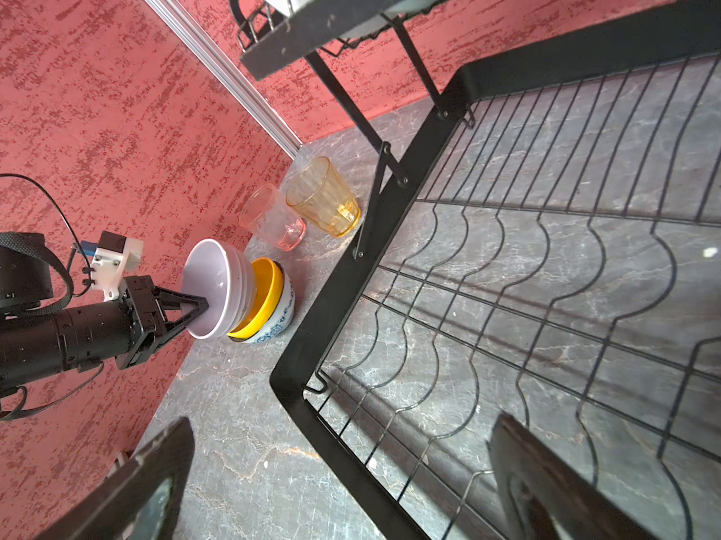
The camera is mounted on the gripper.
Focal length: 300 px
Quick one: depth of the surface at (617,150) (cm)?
approx. 27.6 cm
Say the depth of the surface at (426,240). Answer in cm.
approx. 33.0 cm
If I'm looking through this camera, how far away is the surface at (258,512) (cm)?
approx. 31.8 cm
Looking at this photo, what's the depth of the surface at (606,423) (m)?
approx. 0.203 m
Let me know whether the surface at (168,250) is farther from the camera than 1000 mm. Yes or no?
no
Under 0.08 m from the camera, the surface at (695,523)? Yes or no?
no
